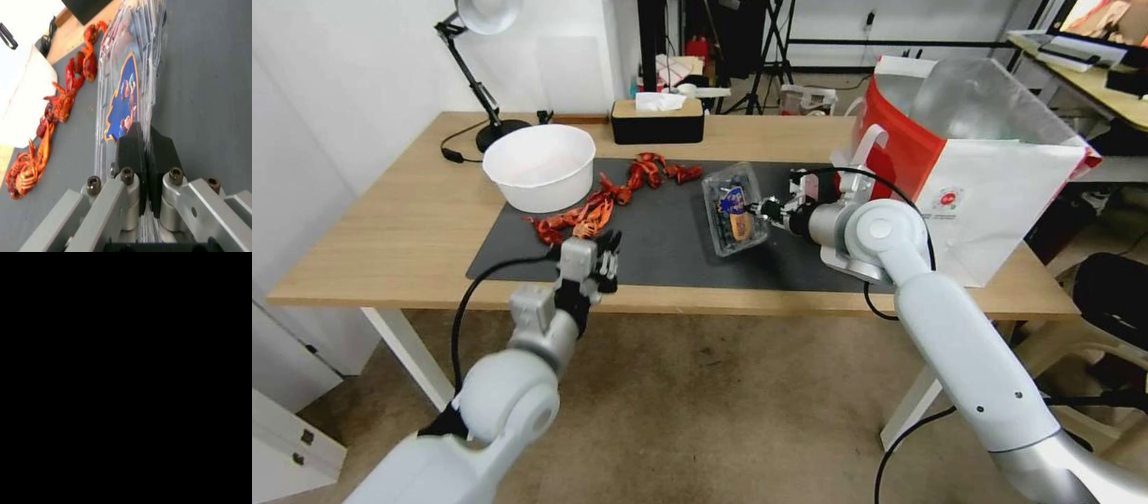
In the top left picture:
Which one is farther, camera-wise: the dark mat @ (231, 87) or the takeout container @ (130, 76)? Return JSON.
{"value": "dark mat"}
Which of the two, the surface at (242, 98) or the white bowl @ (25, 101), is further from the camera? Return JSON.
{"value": "white bowl @ (25, 101)"}
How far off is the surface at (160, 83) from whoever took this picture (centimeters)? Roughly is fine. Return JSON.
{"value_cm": 23}
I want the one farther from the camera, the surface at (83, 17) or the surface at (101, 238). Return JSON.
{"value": "surface at (83, 17)"}
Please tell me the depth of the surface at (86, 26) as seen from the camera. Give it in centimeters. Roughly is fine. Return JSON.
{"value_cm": 48}
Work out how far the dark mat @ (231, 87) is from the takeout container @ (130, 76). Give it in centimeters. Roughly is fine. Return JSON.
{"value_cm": 11}
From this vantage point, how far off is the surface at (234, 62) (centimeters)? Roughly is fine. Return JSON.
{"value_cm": 18}
